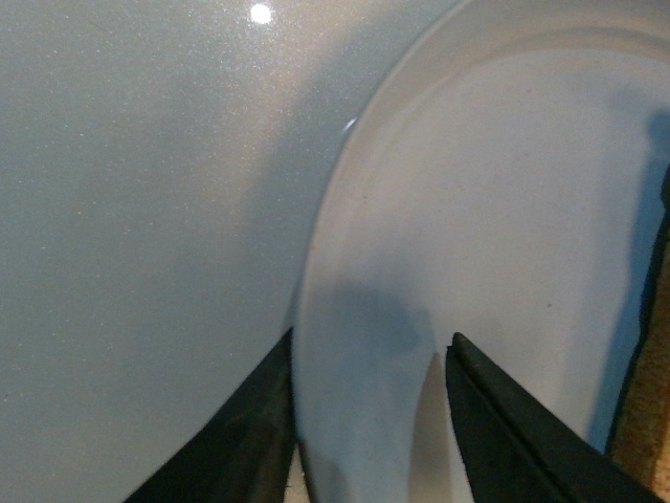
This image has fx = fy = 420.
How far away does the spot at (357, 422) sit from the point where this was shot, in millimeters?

96 millimeters

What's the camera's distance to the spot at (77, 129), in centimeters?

9.8 centimeters

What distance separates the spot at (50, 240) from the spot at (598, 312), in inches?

5.6 inches

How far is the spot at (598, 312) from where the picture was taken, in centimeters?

11.6 centimeters

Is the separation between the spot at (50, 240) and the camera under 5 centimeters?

no

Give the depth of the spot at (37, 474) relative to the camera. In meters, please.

0.095 meters

